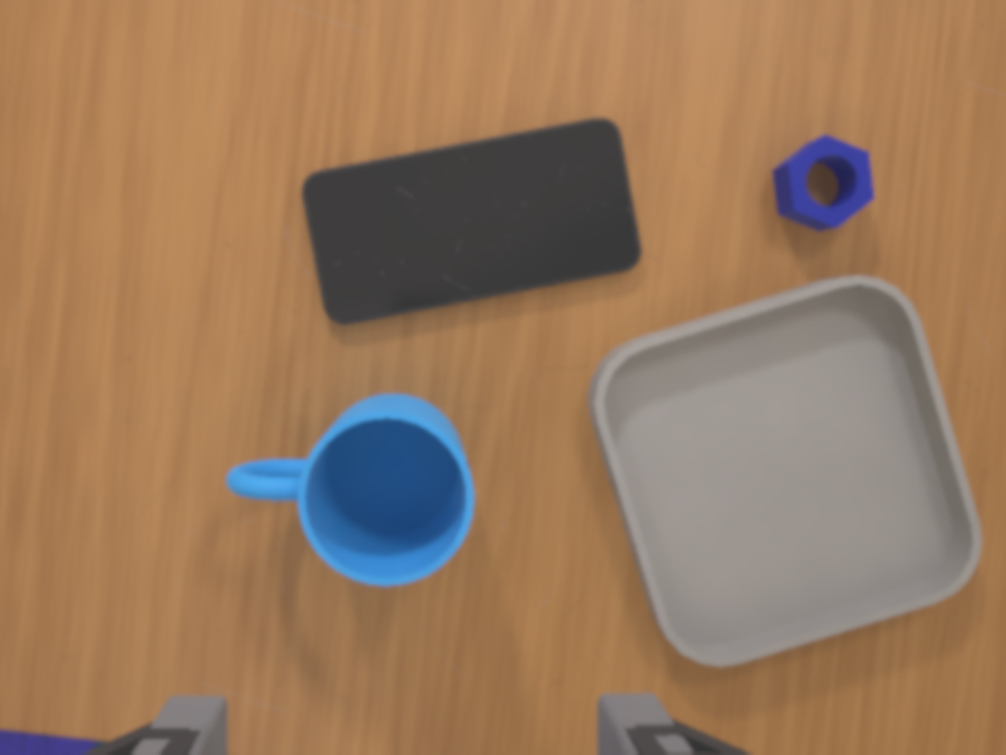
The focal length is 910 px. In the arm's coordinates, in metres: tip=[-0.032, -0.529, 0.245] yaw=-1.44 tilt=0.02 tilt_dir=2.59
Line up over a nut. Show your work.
Nut: pixel (848, 178)
Where the gripper would land: (420, 450)
Offset right in the picture ≈ 0.205 m
Offset up in the picture ≈ 0.134 m
Picture right, in the arm's axes = (cos(yaw), sin(yaw)) = (cos(-1.44), sin(-1.44)) = (0.130, -0.991)
Picture up, in the arm's axes = (-sin(yaw), cos(yaw)) = (0.991, 0.130)
Move = offset right × picture right + offset up × picture up = 0.205 × (0.130, -0.991) + 0.134 × (0.991, 0.130) = (0.159, -0.186) m
New position = tip + move = (-0.032, -0.529) + (0.159, -0.186) = (0.127, -0.715) m
Distance to move = √(0.159² + (-0.186)²) = 0.245 m
Lined up to begin with (within 0.02 m)? 0.245 ≥ 0.02, so no
